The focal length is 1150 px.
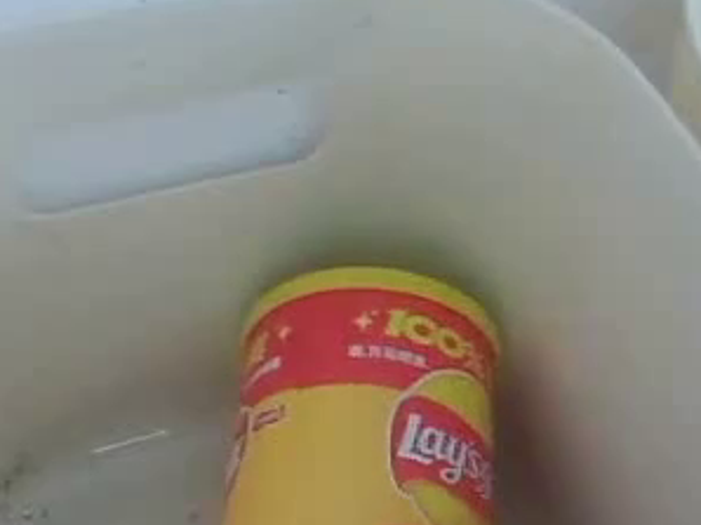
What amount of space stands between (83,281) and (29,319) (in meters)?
0.016

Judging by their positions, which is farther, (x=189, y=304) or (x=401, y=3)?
(x=189, y=304)

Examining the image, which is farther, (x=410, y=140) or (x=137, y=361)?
(x=137, y=361)

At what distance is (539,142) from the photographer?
0.799ft

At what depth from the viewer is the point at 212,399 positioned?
329 millimetres

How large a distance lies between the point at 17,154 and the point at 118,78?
2.6 cm

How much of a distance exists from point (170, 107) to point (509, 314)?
0.092 metres

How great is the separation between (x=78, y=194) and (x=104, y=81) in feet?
0.092

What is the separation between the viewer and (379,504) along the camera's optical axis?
9.18 inches

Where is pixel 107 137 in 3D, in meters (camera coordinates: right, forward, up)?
(-0.051, 0.245, 0.026)

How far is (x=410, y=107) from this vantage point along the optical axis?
25.0 centimetres

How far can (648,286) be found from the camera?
0.225 metres

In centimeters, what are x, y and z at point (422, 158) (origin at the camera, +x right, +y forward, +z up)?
(1.6, 25.8, 2.3)

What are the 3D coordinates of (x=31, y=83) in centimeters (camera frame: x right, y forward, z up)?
(-6.3, 23.2, 3.5)

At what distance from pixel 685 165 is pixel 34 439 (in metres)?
0.191

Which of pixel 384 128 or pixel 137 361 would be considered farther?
pixel 137 361

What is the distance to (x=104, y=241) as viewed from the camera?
26.6cm

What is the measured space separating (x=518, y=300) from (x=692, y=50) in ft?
0.222

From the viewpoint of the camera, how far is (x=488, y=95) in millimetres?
246

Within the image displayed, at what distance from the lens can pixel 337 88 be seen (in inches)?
9.76

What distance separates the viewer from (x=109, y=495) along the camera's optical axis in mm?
321
